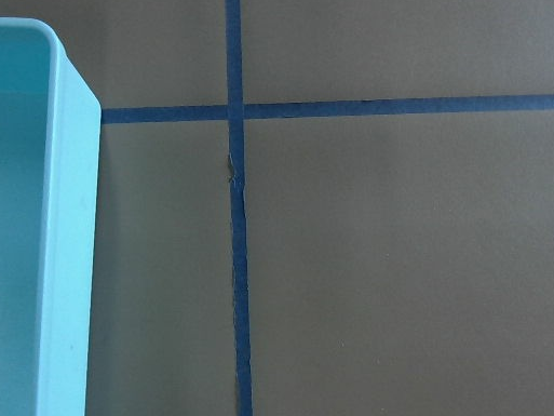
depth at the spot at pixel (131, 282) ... 339 mm
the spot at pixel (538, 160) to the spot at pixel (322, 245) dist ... 164 mm
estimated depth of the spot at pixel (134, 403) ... 337 mm
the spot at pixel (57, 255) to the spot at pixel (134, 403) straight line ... 140 mm
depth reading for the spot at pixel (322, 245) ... 349 mm
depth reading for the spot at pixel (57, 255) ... 253 mm
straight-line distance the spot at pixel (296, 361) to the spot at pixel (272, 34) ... 229 mm
